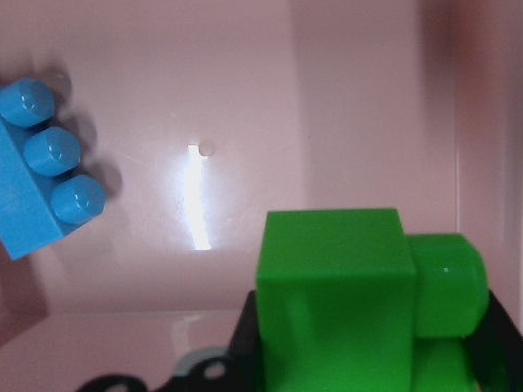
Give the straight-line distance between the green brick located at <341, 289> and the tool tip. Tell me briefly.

The green brick located at <341, 289> is located 4.9cm from the end effector's fingertips.

